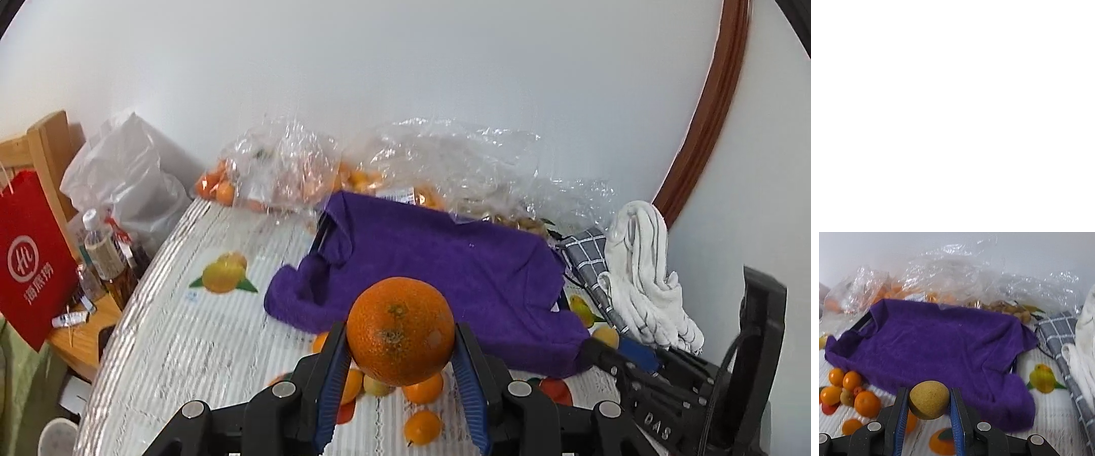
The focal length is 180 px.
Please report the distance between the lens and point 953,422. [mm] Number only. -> 98
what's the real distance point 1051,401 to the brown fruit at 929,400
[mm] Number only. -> 227
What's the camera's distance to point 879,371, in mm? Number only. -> 243
